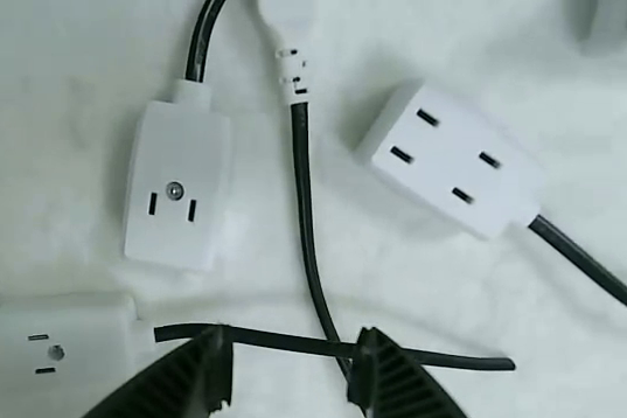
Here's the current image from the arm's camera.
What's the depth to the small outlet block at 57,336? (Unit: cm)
Approximately 17.5 centimeters.

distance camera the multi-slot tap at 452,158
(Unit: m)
Approximately 0.152 meters.

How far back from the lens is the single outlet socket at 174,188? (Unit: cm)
Approximately 16.0 centimeters.

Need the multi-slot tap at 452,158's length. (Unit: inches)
Approximately 2.2 inches.

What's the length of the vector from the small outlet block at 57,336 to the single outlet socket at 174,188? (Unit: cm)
Approximately 6.3 centimeters.

